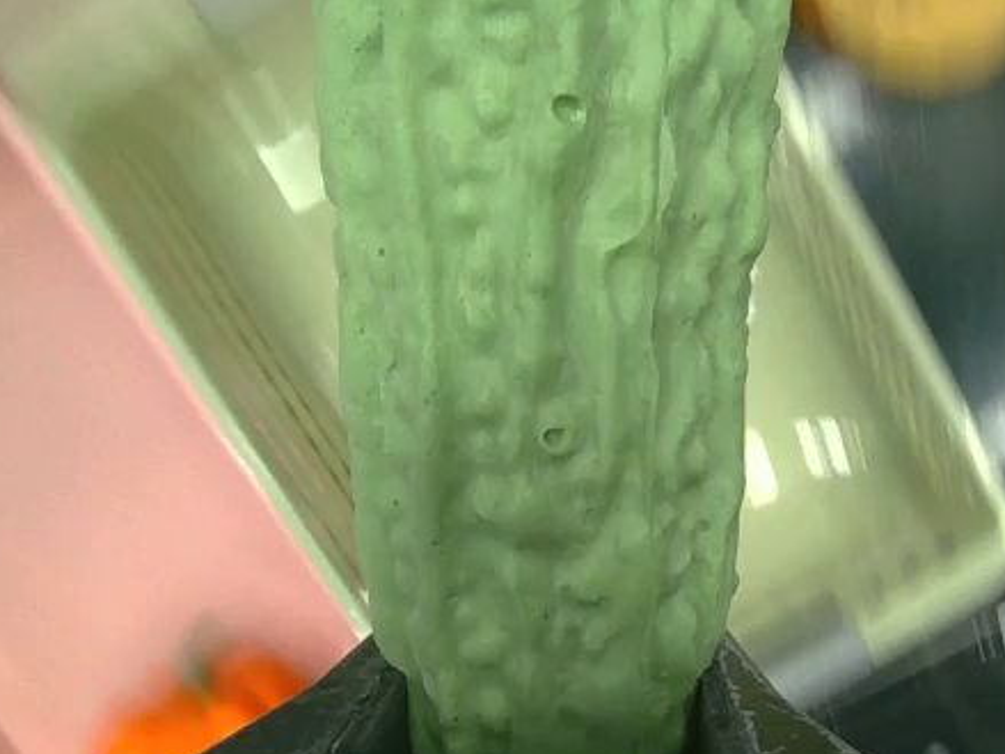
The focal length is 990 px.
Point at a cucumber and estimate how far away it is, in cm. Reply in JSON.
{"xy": [552, 37], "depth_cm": 8.3}
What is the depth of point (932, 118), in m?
0.38
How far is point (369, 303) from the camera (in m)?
0.10
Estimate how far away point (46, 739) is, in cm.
42.5
